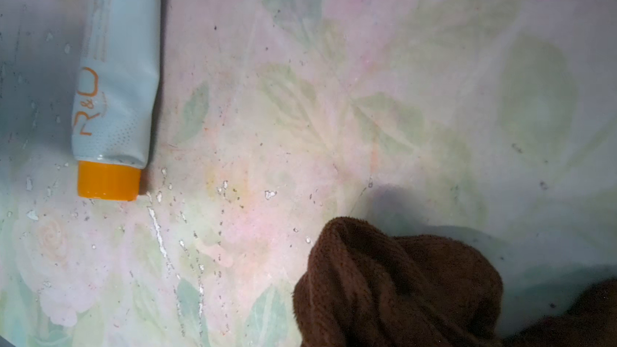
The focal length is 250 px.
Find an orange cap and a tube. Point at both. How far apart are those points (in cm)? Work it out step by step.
Orange cap: pixel (106, 181), depth ~ 14.6 cm
Tube: pixel (118, 74), depth ~ 14.6 cm
Gap across the image ~ 6.0 cm
Depth gap = 14.6 - 14.6 = 0.0 cm
Distance = sqrt(gap across the image**2 + depth gap**2) = sqrt(6.0**2 + 0.0**2) = 6.0 cm
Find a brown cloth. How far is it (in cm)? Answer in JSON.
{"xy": [370, 310], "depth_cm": 8.0}
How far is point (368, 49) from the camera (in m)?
0.116
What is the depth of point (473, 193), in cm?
10.5
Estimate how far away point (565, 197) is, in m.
0.096
